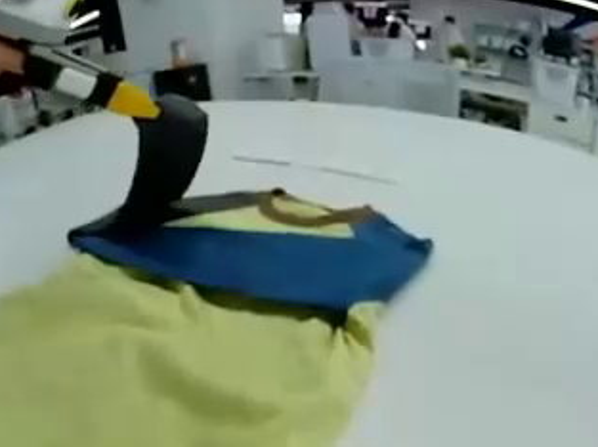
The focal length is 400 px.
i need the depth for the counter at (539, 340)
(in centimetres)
25.1
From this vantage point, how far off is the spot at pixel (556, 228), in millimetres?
423
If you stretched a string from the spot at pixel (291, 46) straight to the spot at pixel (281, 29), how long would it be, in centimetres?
81.1
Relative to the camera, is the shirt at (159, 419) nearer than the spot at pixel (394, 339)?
Yes
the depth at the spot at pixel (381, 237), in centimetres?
38.1
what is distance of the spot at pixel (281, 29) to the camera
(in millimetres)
3342
